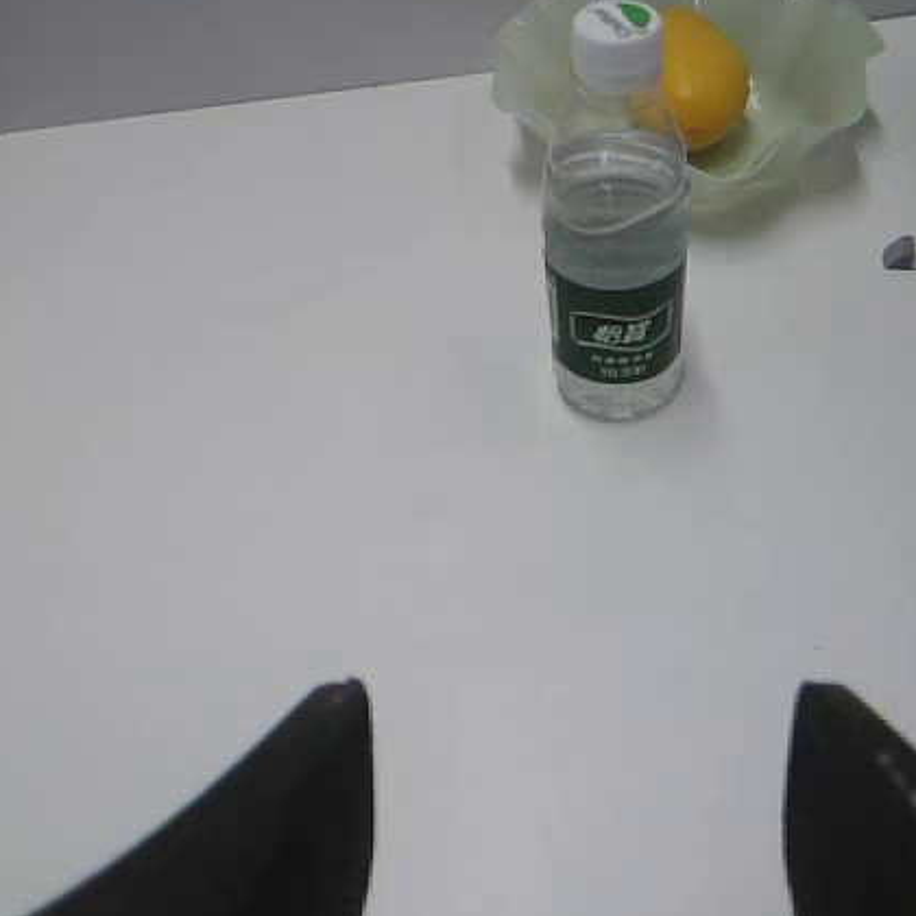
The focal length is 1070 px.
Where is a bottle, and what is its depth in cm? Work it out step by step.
Location: (618, 160)
Endpoints: (544, 210), (688, 210)
Apparent size = 688 − 544 = 144 px
Physical size ≈ 5.5 cm
Distance = focal length × physical size / apparent size = 1070 × 5.5 / 144 = 40.9 cm
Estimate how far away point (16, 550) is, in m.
0.453
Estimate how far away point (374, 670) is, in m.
0.403
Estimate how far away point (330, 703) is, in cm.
11.0
